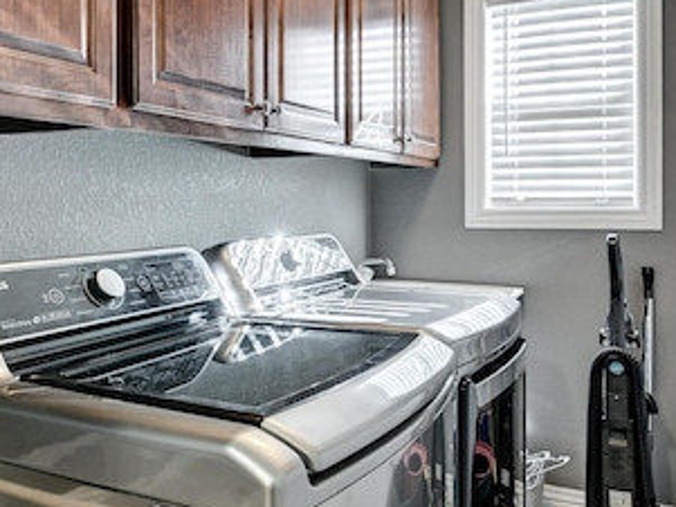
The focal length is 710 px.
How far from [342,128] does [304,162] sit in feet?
1.66

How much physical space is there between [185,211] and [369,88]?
0.72m

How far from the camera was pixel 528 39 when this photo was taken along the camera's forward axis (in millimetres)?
2830

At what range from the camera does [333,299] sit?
2.01 meters

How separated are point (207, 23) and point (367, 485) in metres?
0.93

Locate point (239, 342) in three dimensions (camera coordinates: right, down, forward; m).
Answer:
(-0.19, 0.17, 1.41)

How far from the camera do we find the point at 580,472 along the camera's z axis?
284cm

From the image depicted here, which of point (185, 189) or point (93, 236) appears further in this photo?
point (185, 189)

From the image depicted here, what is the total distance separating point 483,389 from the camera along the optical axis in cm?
159

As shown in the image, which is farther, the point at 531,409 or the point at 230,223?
the point at 531,409

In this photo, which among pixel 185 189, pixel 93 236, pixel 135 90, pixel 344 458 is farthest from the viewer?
pixel 185 189

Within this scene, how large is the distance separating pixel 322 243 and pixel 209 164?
0.46m

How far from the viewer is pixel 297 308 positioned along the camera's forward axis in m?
1.84

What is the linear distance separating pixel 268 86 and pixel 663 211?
172 centimetres

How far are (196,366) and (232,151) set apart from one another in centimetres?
104

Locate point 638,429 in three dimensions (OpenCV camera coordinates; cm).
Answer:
(92, 53, 225)

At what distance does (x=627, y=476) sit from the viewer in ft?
7.53

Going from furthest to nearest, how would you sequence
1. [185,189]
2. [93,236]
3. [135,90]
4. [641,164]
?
[641,164]
[185,189]
[93,236]
[135,90]

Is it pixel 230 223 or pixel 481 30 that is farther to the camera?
pixel 481 30

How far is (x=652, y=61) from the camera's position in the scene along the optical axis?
2622mm

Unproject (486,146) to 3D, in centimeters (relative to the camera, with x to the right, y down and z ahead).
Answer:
(61, -44, 292)

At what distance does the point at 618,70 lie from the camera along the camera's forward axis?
2.70m

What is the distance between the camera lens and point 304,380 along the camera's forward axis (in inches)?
44.1
